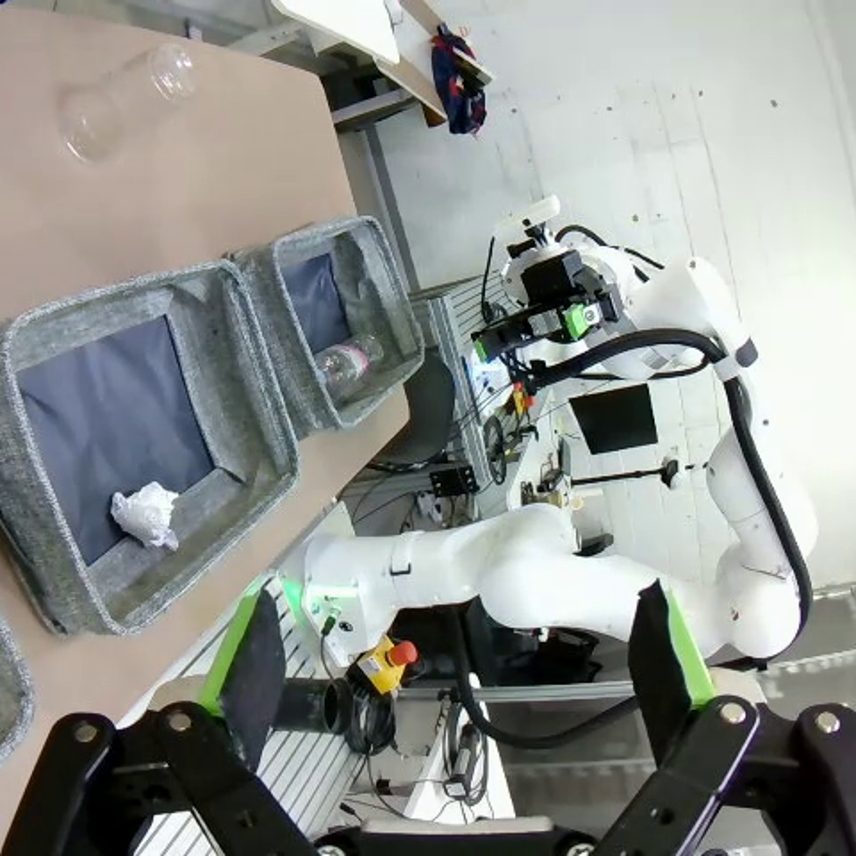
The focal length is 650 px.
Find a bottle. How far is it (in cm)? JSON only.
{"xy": [345, 364], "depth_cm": 79.0}
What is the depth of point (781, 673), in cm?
304.1
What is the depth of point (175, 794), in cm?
9.0
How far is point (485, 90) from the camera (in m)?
3.166
